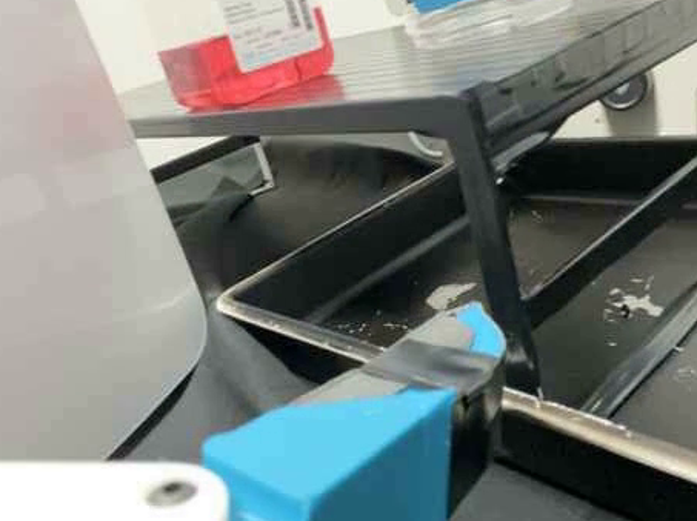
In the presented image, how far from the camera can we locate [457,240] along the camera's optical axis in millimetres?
496

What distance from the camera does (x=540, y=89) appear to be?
230 millimetres

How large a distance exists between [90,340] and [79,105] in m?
0.119

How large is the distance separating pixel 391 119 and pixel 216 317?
0.663 ft

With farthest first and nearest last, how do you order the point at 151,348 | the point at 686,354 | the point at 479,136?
1. the point at 151,348
2. the point at 686,354
3. the point at 479,136

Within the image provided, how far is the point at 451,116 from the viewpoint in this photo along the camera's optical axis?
218mm

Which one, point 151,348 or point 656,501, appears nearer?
point 656,501

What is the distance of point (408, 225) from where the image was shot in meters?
0.491

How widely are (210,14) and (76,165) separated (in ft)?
0.335

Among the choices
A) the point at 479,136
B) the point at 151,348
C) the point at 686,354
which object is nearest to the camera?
the point at 479,136

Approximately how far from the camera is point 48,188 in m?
0.343

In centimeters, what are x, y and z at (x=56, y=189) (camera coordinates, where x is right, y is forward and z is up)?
(-14.2, 34.6, 3.5)

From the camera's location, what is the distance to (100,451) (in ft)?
1.159

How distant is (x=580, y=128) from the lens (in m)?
0.567

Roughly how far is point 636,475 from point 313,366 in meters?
0.172

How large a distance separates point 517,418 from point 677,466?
57 millimetres

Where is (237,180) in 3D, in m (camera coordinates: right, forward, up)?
(-0.134, 0.840, 0.097)

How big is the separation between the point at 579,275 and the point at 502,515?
3.79 inches

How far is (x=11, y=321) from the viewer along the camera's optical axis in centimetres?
32.7

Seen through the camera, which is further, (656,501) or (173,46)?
(173,46)

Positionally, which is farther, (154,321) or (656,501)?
(154,321)

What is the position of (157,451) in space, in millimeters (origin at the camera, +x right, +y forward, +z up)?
(-95, 353, -96)

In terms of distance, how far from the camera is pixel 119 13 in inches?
34.97
